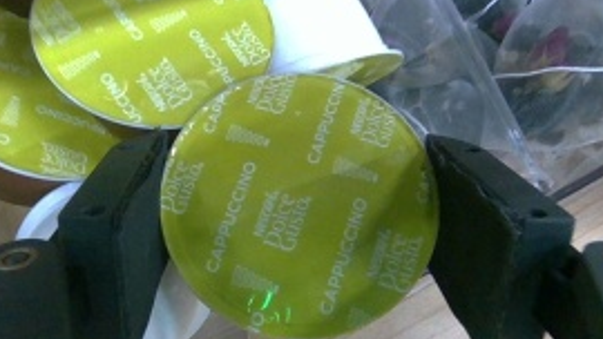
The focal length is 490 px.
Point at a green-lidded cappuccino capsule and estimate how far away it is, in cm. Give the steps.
Pixel: (298, 206)
Edges: (161, 207), (436, 207)
Size in pixels = 436 - 161 = 275 px
Physical size ≈ 4.9 cm
Distance from the camera = focal length * physical size / size in pixels = 490 * 4.9 / 275 = 8.7 cm
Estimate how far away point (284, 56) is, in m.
0.121
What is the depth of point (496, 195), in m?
0.077
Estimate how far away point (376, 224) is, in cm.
8.5
